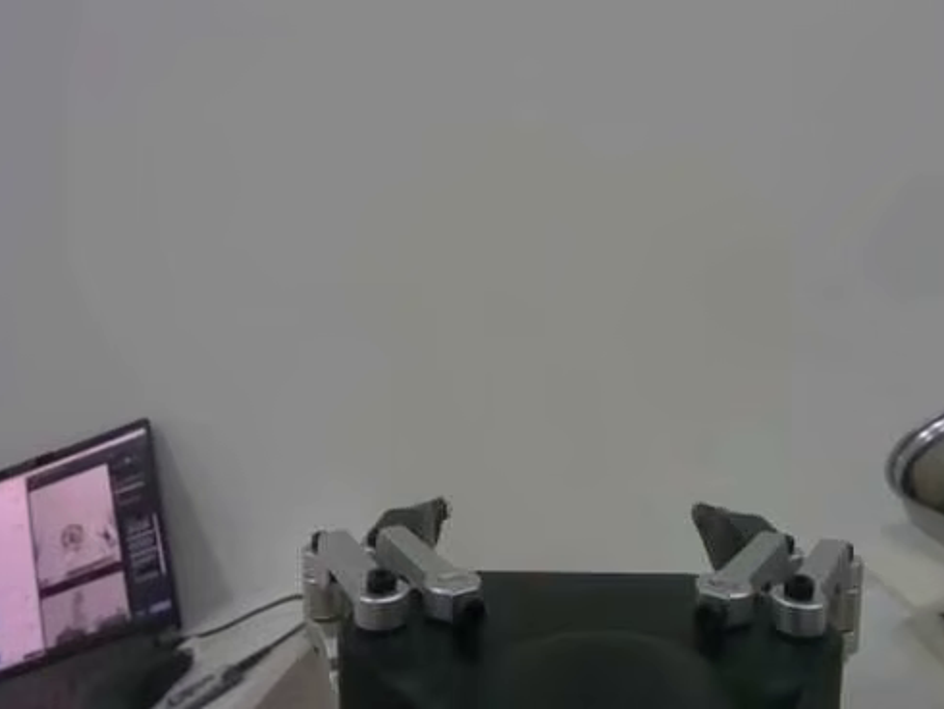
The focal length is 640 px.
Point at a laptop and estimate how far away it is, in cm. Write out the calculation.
Location: (51, 569)
Endpoints: (10, 469), (68, 655)
Size in pixels = sqrt((68 - 10)^2 + (655 - 469)^2) = 195 px
Actual size ≈ 25.7 cm
Distance from the camera = focal length * actual size / size in pixels = 640 * 25.7 / 195 = 84.3 cm
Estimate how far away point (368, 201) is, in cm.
74.7
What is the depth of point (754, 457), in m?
0.70
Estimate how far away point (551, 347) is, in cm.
72.6
